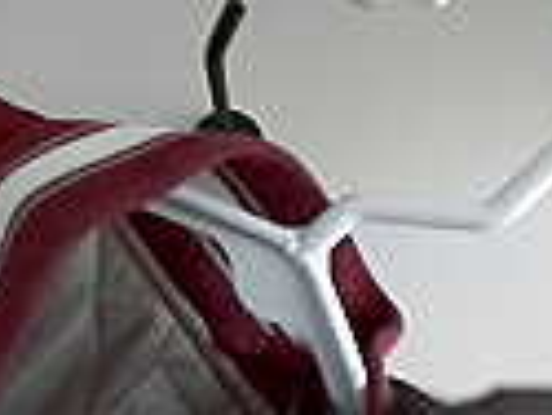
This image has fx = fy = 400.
the spot at pixel (143,41) depth: 28 cm.
depth reading for the spot at pixel (448,240): 27 cm.
lens-to-spot at pixel (496,116) distance: 30 cm.
